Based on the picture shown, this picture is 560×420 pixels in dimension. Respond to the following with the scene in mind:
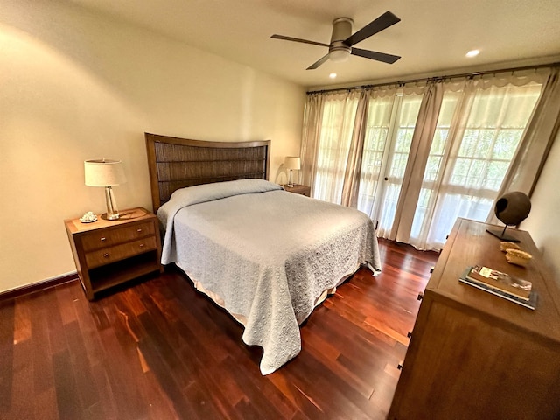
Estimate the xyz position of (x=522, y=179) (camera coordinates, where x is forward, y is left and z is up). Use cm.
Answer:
(236, -263, 33)

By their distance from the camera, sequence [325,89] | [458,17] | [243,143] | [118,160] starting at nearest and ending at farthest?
[458,17]
[118,160]
[243,143]
[325,89]

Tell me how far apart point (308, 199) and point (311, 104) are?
7.04 feet

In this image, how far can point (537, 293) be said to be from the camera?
914 mm

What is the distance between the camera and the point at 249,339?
1.46m

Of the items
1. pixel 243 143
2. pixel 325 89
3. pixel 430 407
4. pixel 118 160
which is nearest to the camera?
pixel 430 407

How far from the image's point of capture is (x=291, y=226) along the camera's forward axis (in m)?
1.90

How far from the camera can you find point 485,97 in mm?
2488

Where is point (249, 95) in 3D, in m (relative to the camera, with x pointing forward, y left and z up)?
(3.16, 0.44, 1.66)

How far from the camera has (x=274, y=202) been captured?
2.58 metres

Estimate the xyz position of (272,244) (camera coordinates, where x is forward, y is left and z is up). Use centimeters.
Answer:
(156, 5, -25)

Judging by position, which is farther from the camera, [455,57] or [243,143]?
[243,143]

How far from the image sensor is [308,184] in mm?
4289

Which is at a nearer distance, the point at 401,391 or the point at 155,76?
the point at 401,391

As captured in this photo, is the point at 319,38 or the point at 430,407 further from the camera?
the point at 319,38

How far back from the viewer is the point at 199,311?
6.12ft

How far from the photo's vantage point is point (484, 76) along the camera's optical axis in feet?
8.00

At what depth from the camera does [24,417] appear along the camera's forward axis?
1116 millimetres

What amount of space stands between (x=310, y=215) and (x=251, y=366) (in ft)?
4.33

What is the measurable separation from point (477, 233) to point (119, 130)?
10.5 ft

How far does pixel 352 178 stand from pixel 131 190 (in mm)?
3090

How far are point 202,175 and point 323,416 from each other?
2.62 metres

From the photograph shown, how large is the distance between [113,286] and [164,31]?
8.26ft
